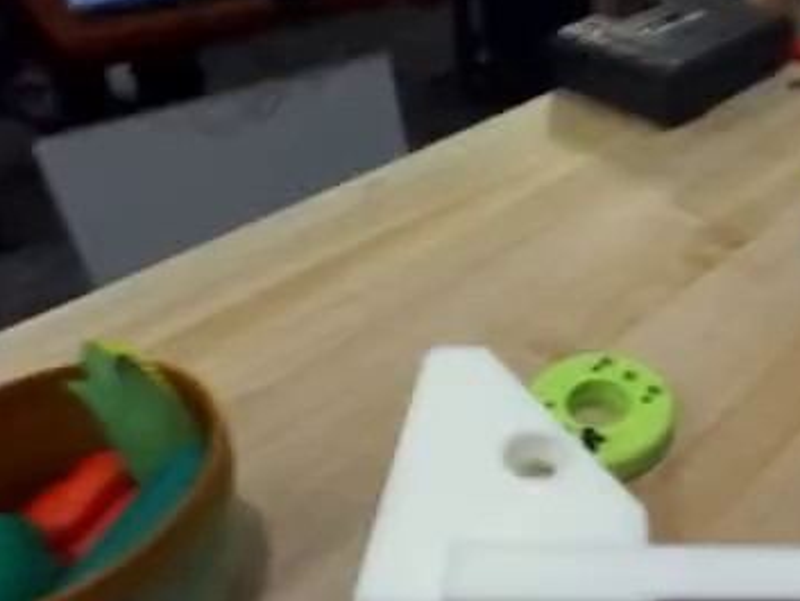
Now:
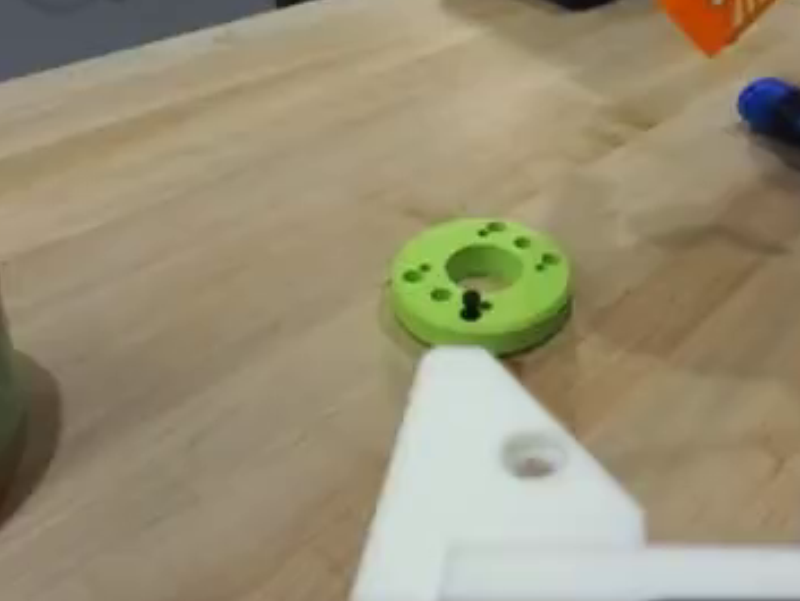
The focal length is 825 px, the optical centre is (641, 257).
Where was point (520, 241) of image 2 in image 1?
[628, 374]
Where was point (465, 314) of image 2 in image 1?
[584, 448]
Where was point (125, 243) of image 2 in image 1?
[308, 388]
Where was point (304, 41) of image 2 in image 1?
[436, 183]
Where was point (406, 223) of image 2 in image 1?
[532, 358]
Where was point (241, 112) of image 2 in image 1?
[389, 257]
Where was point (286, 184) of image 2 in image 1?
[430, 325]
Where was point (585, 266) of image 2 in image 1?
[685, 390]
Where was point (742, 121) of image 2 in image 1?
out of view
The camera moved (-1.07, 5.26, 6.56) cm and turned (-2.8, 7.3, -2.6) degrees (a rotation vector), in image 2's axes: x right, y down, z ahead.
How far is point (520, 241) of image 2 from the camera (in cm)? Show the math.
Match in image 1: (628, 374)
Lens distortion: small
With the camera's turn undone = (628, 374) rotated by (2.8, -7.3, 2.6) degrees = (518, 331)
Disparity in y = 331 − 241 = 90 px
Pixels from centre = 331 − 257 = 74 px
Depth = (focal length × move down − pixels from centre × move ahead) ÷ disparity = (825 × 5.26 − 74 × 6.56) ÷ 90 = (4339.5 − 485.44) ÷ 90 = 3854.06 ÷ 90 = 42.8 cm
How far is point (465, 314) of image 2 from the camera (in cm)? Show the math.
Match in image 1: (584, 448)
Lens distortion: small
With the camera's turn undone = (584, 448) rotated by (2.8, -7.3, 2.6) degrees = (470, 404)
Disparity in y = 404 − 314 = 90 px
Pixels from centre = 404 − 257 = 147 px
Depth = (focal length × move down − pixels from centre × move ahead) ÷ disparity = (825 × 5.26 − 147 × 6.56) ÷ 90 = (4339.5 − 964.32) ÷ 90 = 3375.18 ÷ 90 = 37.5 cm
